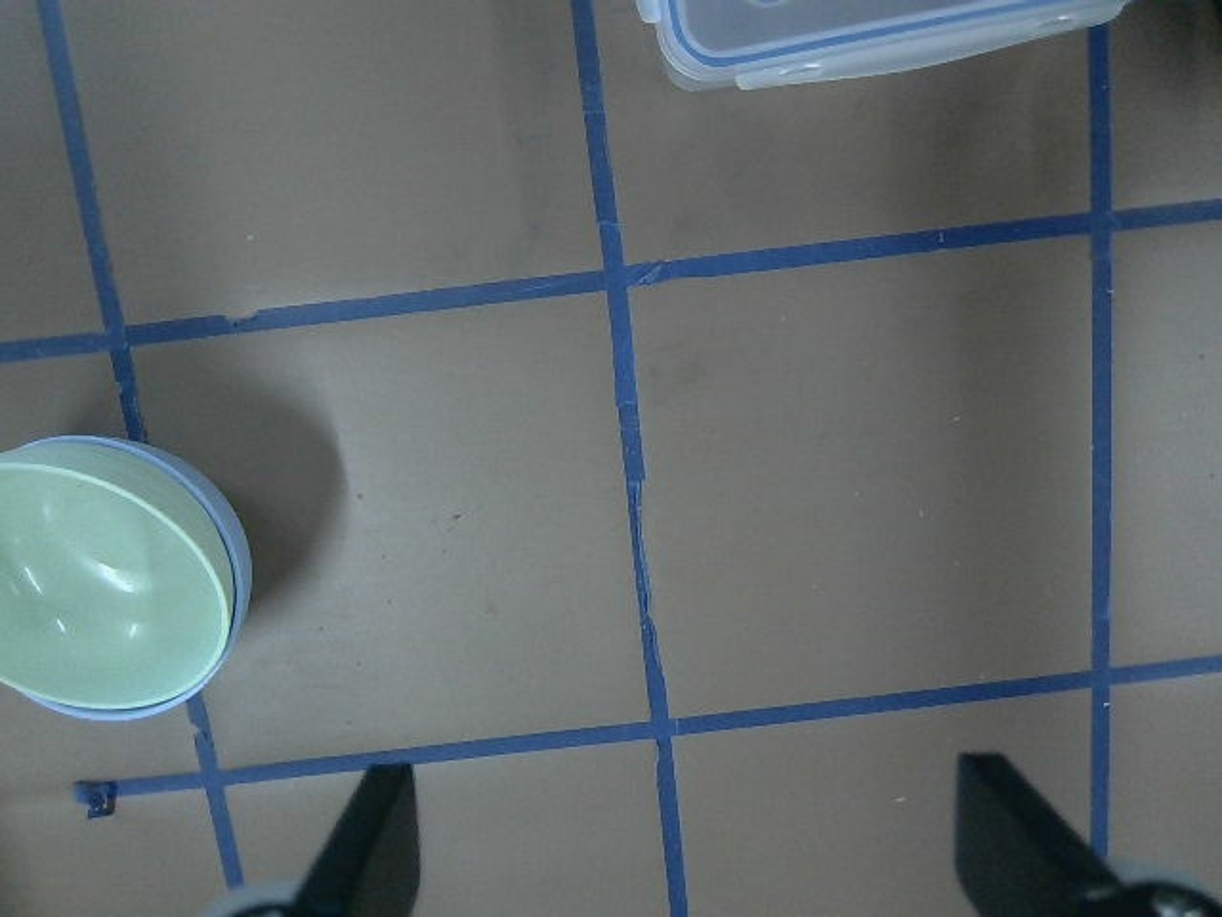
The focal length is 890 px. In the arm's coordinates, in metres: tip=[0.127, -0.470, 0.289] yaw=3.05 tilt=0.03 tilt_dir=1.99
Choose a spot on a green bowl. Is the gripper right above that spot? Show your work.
Green bowl: at (117, 574)
Spot straight below the gripper: (632, 495)
Gap right in the picture ≈ -0.252 m
Gap up in the picture ≈ -0.030 m
Picture right, in the arm's axes = (cos(yaw), sin(yaw)) = (cos(3.05), sin(3.05)) = (-0.996, 0.091)
Picture up, in the arm's axes = (-sin(yaw), cos(yaw)) = (-0.091, -0.996)
Move = gap right · picture right + gap up · picture up = -0.252 · (-0.996, 0.091) + (-0.030) · (-0.091, -0.996) = (0.254, 0.007) m
Goal = tip + move = (0.127, -0.470) + (0.254, 0.007) = (0.381, -0.463) m
Distance to move = √(0.254² + 0.007²) = 0.254 m
Lined up (within 0.02 m)? 0.254 ≥ 0.02, so no
